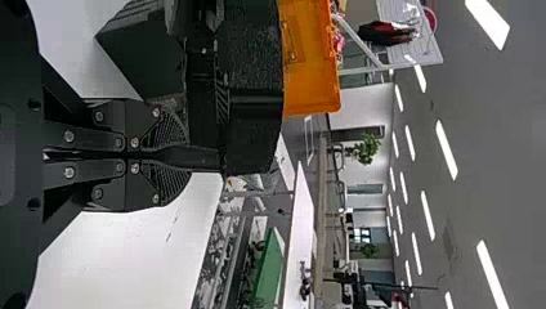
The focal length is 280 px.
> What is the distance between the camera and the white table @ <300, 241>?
About 1.645 m.
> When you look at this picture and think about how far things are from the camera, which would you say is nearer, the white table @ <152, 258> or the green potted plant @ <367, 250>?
That's the white table.
